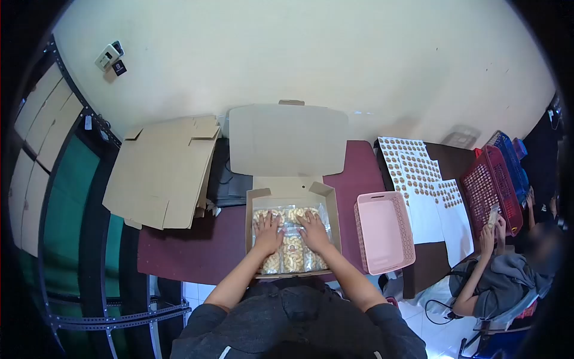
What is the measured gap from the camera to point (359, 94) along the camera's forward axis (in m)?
0.705

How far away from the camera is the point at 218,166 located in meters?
0.777

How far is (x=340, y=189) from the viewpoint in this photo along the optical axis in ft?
2.638

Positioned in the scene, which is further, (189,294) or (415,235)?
(189,294)

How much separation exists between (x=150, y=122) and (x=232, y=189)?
1.681 ft

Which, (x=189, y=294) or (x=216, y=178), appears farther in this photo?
(x=189, y=294)

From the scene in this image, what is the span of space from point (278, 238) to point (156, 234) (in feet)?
1.887

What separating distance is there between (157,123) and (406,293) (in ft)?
4.391

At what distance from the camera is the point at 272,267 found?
0.562 meters

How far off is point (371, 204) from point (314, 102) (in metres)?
0.474

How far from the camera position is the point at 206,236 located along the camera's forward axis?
667 mm

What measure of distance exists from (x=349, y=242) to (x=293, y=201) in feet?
0.956

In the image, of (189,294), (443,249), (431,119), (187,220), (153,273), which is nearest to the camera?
(187,220)

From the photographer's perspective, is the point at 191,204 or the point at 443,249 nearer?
the point at 191,204

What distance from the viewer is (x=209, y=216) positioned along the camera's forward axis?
70.2 cm

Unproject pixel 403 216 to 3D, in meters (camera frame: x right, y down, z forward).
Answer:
(0.492, 0.150, 0.680)

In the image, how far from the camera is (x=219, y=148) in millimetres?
832

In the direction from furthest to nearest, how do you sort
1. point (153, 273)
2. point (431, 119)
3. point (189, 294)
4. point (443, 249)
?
point (189, 294) → point (431, 119) → point (443, 249) → point (153, 273)

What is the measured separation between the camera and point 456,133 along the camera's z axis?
0.865 metres

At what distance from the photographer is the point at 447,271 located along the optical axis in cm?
55.4

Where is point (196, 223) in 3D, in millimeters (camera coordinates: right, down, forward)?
(-390, 174, 684)

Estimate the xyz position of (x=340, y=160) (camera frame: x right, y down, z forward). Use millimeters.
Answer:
(224, -95, 789)

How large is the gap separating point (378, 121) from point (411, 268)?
0.664 metres
